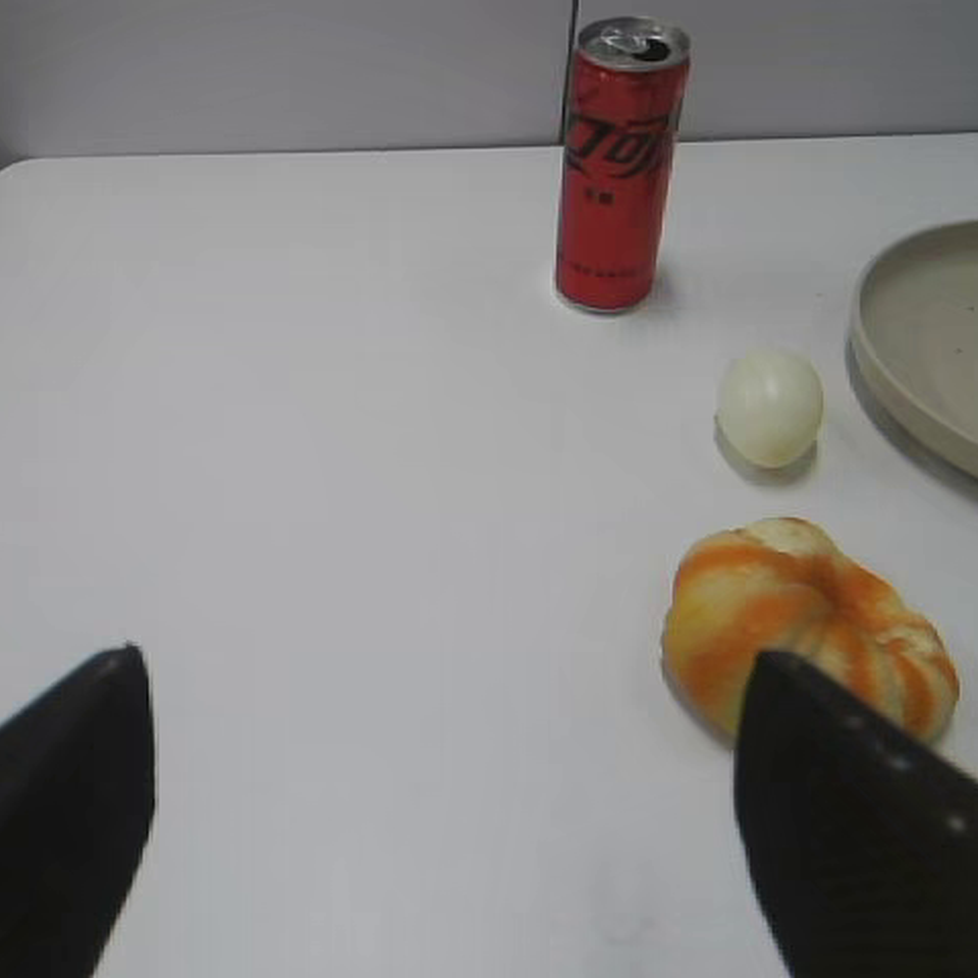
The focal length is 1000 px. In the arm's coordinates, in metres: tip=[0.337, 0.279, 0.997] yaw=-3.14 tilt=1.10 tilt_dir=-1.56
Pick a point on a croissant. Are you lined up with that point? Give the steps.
Croissant: pixel (807, 626)
Spot straight below the gripper: below the picture
Error right in the picture ≈ 0.133 m
Error up in the picture ≈ 0.143 m
Picture right, in the arm's axes = (cos(yaw), sin(yaw)) = (cos(-3.14), sin(-3.14)) = (-1.000, -0.002)
Picture up, in the arm's axes = (-sin(yaw), cos(yaw)) = (0.002, -1.000)
Move = error right × picture right + error up × picture up = 0.133 × (-1.000, -0.002) + 0.143 × (0.002, -1.000) = (-0.133, -0.143) m
New position = tip + move = (0.337, 0.279) + (-0.133, -0.143) = (0.204, 0.136) m
Distance to move = √((-0.133)² + (-0.143)²) = 0.195 m
Lined up (within 0.02 m)? 0.195 ≥ 0.02, so no
